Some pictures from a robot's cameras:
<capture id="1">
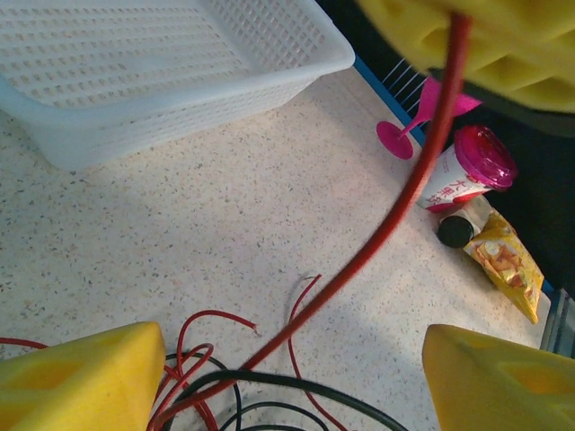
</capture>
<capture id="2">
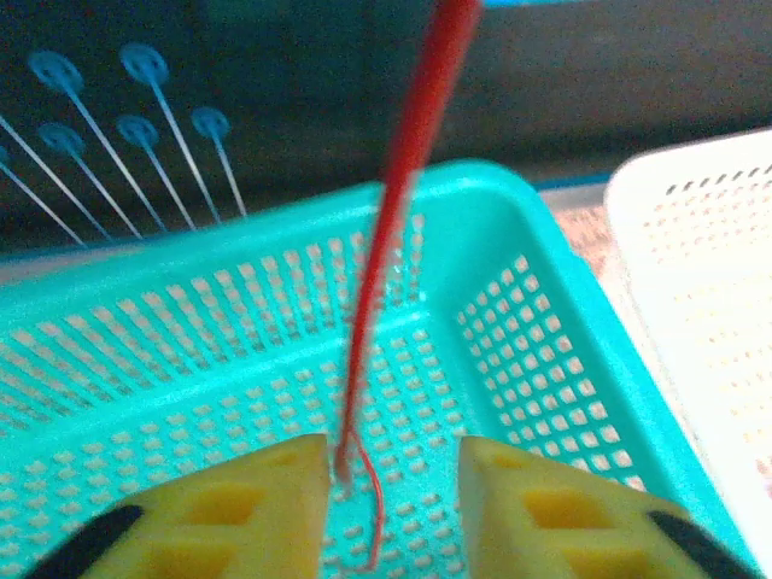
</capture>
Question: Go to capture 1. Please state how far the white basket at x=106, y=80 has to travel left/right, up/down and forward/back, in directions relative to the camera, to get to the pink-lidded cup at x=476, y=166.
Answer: 396 millimetres right, 70 millimetres down, 84 millimetres forward

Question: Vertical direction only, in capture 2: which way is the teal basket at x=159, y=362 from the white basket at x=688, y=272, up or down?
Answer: Down

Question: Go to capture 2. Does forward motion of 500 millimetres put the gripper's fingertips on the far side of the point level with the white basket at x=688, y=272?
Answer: Yes

